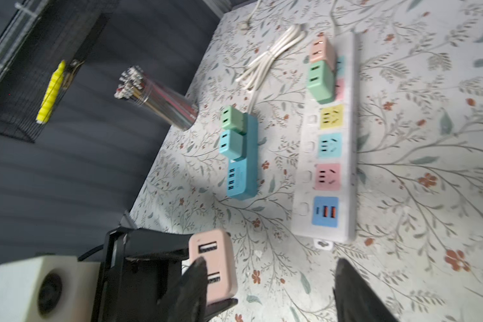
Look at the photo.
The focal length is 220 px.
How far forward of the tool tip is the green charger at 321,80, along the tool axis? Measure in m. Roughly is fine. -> 0.24
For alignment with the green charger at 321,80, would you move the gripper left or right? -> right
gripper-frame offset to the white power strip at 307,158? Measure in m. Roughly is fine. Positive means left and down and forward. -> -0.06, 0.07, 0.21
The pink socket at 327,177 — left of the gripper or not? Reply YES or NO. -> NO
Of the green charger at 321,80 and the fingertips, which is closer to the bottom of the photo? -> the fingertips
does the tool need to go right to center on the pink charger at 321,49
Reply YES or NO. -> YES
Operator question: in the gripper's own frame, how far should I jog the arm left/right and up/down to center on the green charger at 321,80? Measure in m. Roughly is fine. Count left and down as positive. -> -0.07, -0.03
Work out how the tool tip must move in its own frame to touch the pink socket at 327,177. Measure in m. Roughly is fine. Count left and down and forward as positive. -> -0.08, 0.08, 0.18
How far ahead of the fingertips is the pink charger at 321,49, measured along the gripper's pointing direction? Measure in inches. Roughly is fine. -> 11
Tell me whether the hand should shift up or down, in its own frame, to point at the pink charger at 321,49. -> up
